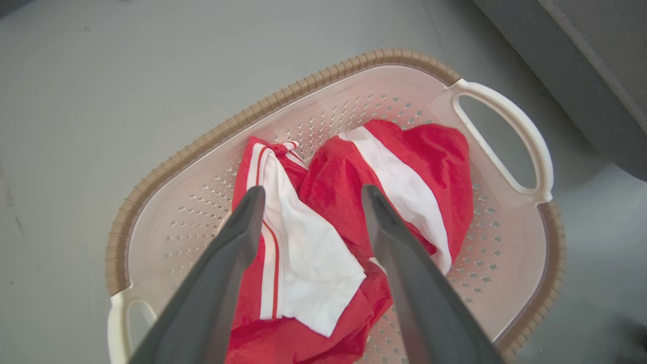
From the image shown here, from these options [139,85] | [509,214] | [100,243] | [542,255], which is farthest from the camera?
[139,85]

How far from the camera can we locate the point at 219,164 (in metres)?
0.211

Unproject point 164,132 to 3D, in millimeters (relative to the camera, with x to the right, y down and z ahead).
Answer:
(-214, -56, 328)

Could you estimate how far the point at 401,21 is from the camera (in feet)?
1.275

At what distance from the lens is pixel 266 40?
14.29 inches

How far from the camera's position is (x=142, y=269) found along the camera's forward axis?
169 mm

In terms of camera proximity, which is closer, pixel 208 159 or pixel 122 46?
pixel 208 159

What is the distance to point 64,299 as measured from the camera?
0.283 m

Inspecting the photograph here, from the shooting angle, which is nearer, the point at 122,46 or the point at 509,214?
the point at 509,214

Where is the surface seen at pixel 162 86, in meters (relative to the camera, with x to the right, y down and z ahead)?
(-0.226, -0.123, 0.340)

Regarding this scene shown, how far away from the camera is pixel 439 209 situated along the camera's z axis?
0.653ft

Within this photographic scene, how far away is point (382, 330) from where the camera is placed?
226 millimetres

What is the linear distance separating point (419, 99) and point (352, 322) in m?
0.201

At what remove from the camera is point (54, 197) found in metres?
0.303

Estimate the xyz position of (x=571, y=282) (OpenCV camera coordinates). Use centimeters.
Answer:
(34.0, 15.0, 32.1)

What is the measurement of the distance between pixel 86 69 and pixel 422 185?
47.1cm

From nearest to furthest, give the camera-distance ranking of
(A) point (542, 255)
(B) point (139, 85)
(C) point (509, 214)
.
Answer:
(A) point (542, 255)
(C) point (509, 214)
(B) point (139, 85)

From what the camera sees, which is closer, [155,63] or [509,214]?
[509,214]

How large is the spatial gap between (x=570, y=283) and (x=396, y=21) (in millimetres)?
456

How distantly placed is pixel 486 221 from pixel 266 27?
0.384 m

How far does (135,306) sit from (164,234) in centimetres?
5.9

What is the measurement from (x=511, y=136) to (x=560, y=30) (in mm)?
142

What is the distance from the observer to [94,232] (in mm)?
300
